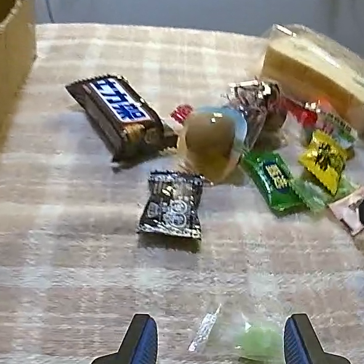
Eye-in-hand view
Grasp planning: width of the black packet seen at <171, 204>? [m] Answer in a sentence. Answer: The black packet seen at <171, 204> measures 0.024 metres across.
What's the as-the-crow-flies distance from the dark chocolate bar seen at <118, 113> to the black packet seen at <171, 204>? [m] Answer in a sentence. Answer: Going straight from the dark chocolate bar seen at <118, 113> to the black packet seen at <171, 204> covers 0.066 metres.
which is nearer, the dark chocolate bar seen at <118, 113> or the pink plaid cloth seen at <42, 284>
Answer in a sentence. Answer: Weighing the dark chocolate bar seen at <118, 113> against the pink plaid cloth seen at <42, 284> for camera distance, the nearer is the pink plaid cloth.
